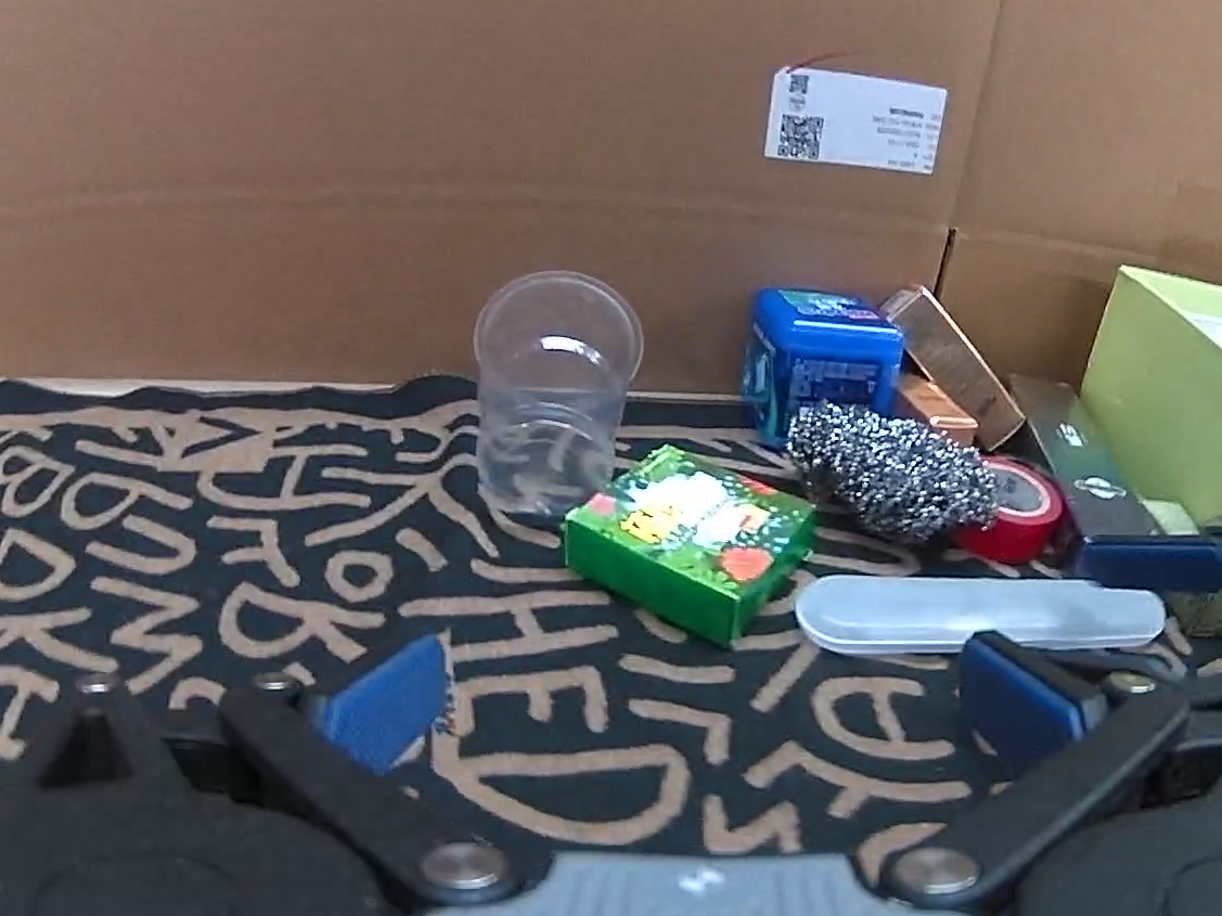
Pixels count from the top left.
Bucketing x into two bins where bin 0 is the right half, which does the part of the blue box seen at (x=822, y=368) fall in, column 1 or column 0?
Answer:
column 0
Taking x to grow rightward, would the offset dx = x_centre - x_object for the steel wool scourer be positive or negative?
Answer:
negative
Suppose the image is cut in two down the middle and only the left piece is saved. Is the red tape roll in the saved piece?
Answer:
no
